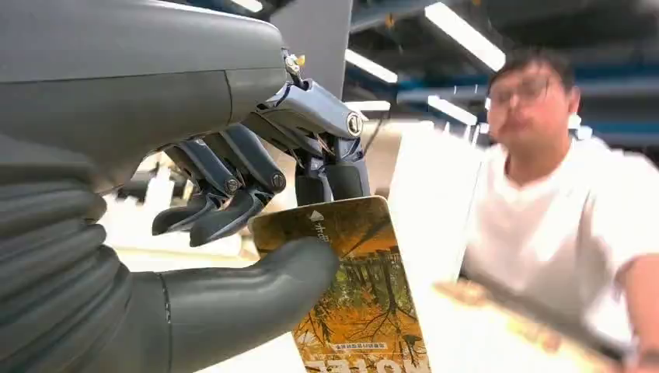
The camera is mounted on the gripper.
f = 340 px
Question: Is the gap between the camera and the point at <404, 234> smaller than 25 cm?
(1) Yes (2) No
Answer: 2

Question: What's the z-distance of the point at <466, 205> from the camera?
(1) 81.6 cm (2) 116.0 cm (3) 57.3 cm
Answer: 3

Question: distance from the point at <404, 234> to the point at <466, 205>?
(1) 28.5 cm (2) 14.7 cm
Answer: 2

